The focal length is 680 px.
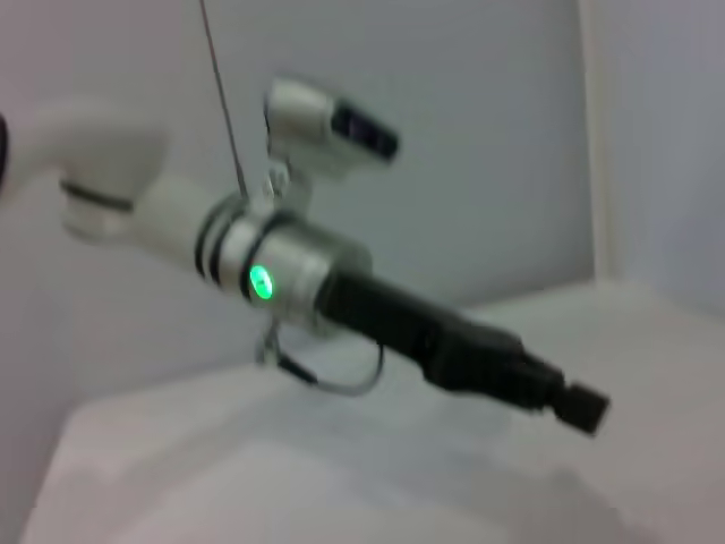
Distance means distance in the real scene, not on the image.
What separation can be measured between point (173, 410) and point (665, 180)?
1.841 feet

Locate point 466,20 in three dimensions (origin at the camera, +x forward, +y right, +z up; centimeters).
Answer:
(74.2, 10.3, 27.3)

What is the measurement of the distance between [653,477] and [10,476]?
0.620 m

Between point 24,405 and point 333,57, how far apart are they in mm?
478

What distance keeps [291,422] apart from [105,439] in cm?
17.5

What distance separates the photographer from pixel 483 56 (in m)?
0.758

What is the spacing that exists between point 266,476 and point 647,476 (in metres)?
0.281

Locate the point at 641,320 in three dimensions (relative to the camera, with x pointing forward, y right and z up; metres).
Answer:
(0.748, 0.294, -0.049)

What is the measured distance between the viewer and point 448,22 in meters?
0.735

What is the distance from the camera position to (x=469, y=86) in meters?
0.761

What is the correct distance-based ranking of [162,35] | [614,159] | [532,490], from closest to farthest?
[532,490] → [162,35] → [614,159]

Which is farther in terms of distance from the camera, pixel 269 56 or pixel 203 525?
pixel 269 56

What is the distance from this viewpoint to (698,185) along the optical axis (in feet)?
2.285

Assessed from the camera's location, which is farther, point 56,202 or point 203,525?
point 56,202

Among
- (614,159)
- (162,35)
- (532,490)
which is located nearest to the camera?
(532,490)

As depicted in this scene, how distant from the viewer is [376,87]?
72.9cm

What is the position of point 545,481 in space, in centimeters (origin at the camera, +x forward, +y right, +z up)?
(49.2, 12.5, -14.7)

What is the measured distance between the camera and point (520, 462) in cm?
51.6

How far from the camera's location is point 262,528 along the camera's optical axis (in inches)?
18.91

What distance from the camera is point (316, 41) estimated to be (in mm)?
697

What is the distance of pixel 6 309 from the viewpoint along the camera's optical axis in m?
0.686

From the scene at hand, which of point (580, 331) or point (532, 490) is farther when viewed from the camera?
point (580, 331)

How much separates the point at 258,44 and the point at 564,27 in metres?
0.348
